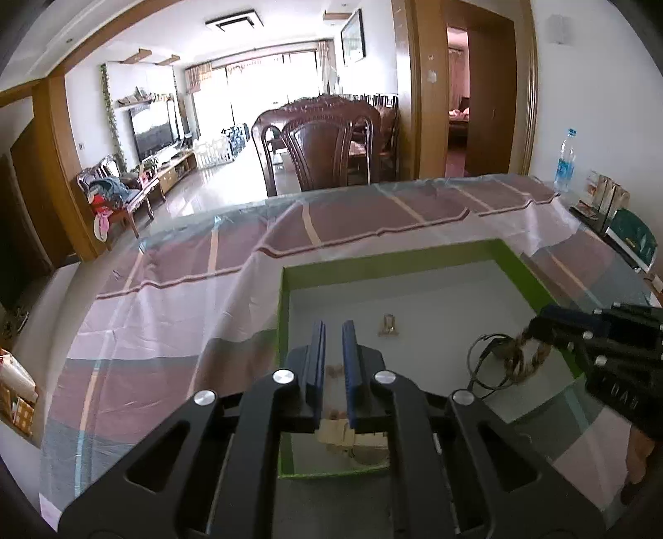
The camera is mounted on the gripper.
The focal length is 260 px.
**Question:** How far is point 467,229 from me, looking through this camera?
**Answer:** 42.9 cm

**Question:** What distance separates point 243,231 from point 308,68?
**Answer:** 534.1 cm

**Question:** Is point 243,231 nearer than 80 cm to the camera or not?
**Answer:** yes

